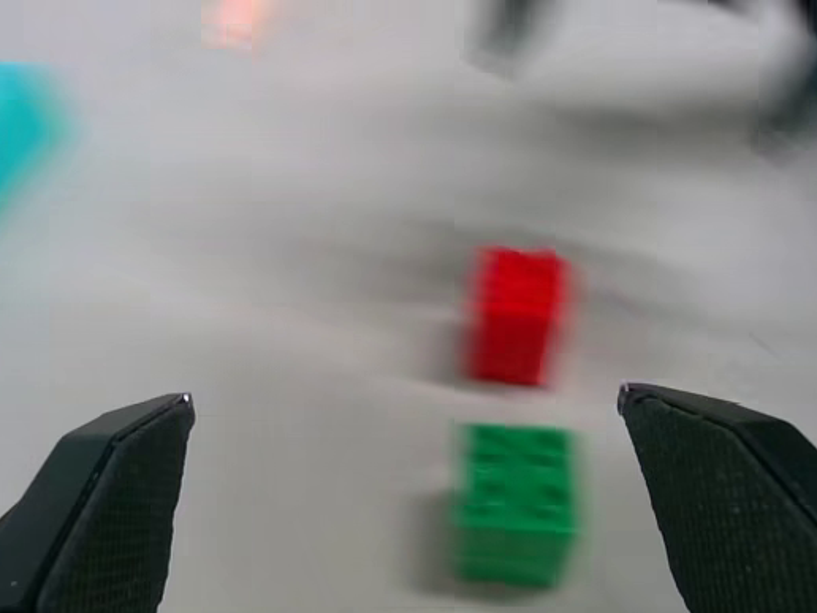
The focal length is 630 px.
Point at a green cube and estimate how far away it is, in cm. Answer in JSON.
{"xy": [516, 502], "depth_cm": 15.4}
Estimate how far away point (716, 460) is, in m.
0.076
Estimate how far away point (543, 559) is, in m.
0.158
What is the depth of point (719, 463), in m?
0.076
